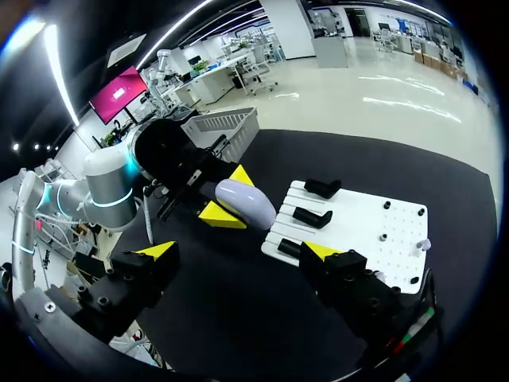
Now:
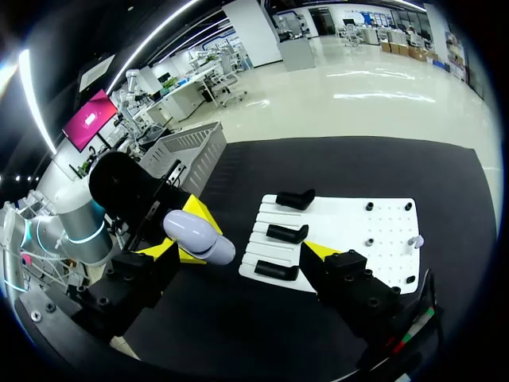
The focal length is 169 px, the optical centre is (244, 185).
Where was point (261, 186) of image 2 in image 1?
[290, 172]
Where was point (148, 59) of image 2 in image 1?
[179, 41]
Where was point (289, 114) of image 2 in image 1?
[317, 111]
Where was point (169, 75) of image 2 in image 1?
[199, 58]
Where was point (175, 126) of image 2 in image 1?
[202, 109]
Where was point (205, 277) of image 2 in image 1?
[227, 251]
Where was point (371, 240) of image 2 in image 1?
[385, 236]
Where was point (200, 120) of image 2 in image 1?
[228, 105]
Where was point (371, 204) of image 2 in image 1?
[388, 203]
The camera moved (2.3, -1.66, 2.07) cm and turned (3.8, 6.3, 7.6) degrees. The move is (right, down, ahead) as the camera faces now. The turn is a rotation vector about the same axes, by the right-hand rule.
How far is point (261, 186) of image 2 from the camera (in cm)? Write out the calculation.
Match in image 1: (290, 172)
Lens distortion: small
With the camera's turn undone = (290, 172) rotated by (-3.8, -6.3, -7.6) degrees = (269, 179)
Shift in x = 269 - 261 = 8 px, too small to triangulate
Depth by eye ≈ 35.1 cm
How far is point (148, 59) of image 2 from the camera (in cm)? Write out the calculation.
Match in image 1: (179, 41)
Lens distortion: too large to triangulate
Depth by eye ≈ 397.0 cm
